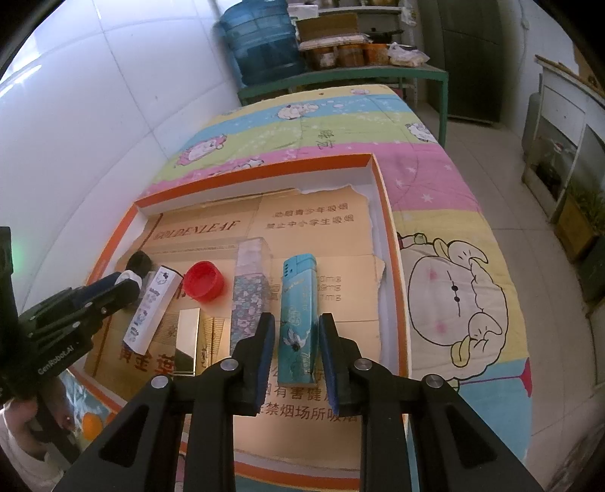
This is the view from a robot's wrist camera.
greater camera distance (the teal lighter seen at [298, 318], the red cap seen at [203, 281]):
the red cap
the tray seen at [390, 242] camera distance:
13 cm
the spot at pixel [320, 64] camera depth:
65 cm
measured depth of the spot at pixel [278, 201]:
22 cm
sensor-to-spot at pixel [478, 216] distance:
16 cm
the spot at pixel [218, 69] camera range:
58 cm
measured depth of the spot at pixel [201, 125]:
54 cm
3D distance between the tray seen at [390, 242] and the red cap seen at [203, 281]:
13 cm
